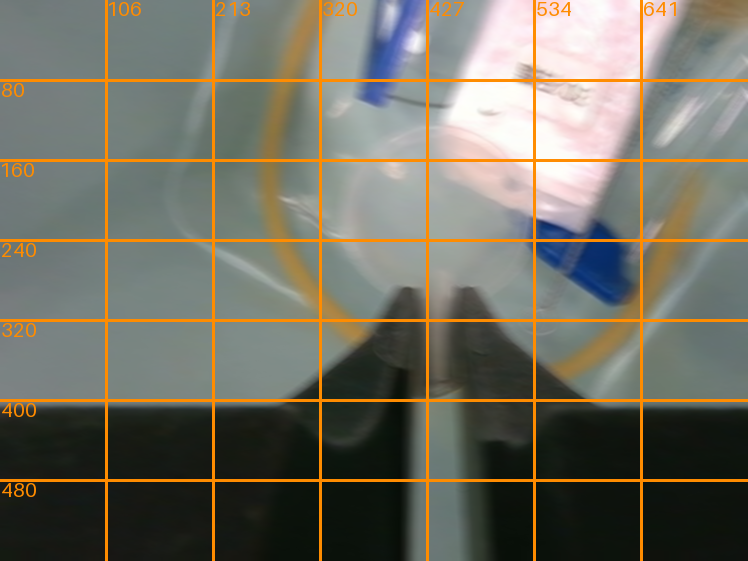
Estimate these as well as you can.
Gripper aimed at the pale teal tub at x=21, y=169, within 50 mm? no
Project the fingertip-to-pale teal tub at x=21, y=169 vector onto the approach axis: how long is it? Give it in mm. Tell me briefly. 28 mm more.
